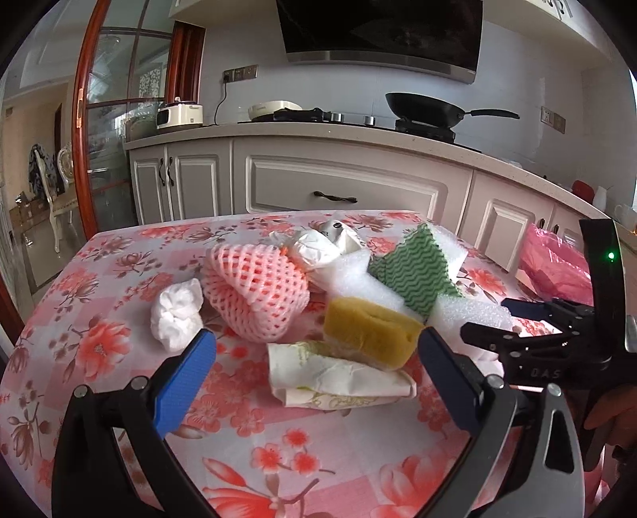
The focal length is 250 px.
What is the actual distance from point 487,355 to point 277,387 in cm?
21.2

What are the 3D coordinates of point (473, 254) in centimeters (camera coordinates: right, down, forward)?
(31.2, -1.6, 41.8)

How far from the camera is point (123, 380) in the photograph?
143mm

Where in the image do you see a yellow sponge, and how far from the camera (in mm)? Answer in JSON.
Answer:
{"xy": [370, 331], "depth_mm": 146}

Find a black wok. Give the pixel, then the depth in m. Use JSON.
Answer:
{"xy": [426, 108], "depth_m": 0.631}

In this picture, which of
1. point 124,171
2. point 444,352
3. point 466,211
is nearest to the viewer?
point 444,352

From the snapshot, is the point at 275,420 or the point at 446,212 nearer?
the point at 275,420

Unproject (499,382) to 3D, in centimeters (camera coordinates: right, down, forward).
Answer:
(6.5, 4.3, 6.2)

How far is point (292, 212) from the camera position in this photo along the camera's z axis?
1.670 ft

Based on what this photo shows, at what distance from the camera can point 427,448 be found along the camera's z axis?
0.125m

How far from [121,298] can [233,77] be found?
1483 mm

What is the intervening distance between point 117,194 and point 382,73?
5.287ft

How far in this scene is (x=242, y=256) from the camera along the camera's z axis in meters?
0.183

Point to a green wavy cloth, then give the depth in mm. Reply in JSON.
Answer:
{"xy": [414, 271], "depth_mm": 241}

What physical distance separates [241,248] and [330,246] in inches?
3.56

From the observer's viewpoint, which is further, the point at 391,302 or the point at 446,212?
the point at 446,212

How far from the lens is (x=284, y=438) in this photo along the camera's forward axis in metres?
0.134

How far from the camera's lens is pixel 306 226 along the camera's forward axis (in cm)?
44.7

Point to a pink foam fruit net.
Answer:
[255,291]

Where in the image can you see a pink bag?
(553, 267)

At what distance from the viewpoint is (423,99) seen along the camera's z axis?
60.6 centimetres

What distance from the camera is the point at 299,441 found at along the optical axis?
0.133 m

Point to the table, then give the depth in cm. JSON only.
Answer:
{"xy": [279, 458], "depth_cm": 12.0}
